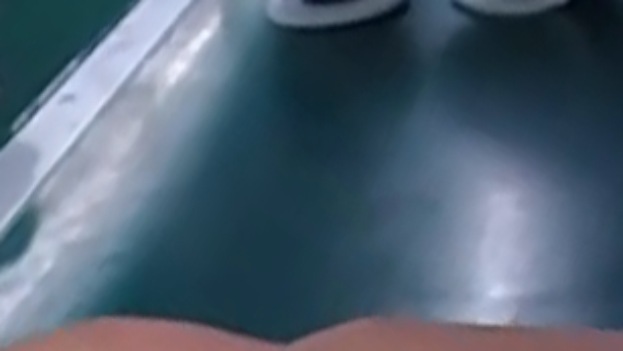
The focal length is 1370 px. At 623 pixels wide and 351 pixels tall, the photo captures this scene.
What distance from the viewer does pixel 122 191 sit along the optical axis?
2.196 feet

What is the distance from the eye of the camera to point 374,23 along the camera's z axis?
85.6 centimetres

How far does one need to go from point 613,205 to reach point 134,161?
0.778 feet

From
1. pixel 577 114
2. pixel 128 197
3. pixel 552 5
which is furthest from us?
pixel 552 5

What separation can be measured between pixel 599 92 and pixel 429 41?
13.0 cm

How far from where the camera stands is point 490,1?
0.83 meters

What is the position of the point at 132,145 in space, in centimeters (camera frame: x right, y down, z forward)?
(-9.1, -1.5, 69.6)

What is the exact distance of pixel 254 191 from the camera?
701mm

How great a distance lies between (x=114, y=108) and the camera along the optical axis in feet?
2.34

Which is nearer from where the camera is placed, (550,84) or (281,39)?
(550,84)

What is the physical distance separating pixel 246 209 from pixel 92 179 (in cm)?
7.8

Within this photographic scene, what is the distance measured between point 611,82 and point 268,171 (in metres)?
0.19

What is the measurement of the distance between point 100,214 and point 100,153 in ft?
0.16

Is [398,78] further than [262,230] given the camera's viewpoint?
Yes

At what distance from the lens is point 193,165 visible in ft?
2.29

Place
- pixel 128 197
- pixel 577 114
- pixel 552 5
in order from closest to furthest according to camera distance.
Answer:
pixel 128 197 → pixel 577 114 → pixel 552 5

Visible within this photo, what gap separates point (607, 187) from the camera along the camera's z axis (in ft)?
2.23

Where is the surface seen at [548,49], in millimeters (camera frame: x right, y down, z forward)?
(138, -73, 795)

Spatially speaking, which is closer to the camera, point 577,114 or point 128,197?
point 128,197

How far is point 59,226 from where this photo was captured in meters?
0.63

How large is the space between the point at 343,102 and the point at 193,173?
162mm

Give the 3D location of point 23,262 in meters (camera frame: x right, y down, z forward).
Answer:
(-0.126, 0.038, 0.604)

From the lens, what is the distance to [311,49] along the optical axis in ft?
2.76
